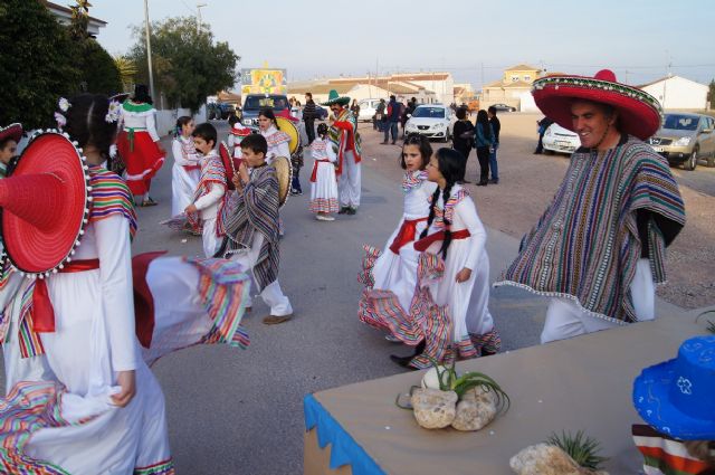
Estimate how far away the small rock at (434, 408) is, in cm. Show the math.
Edge pixels: (410, 401), (457, 401)
Real size ≈ 17.2 cm
Size in pixels = 457 - 410 = 47 px
Focal length ≈ 620 px
Depth = focal length × real size / size in pixels = 620 × 17.2 / 47 = 226.9 cm
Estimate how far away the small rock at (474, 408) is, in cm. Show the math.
Edge pixels: (455, 410), (497, 410)
Real size ≈ 15.4 cm
Size in pixels = 497 - 455 = 42 px
Depth = focal length × real size / size in pixels = 620 × 15.4 / 42 = 227.3 cm
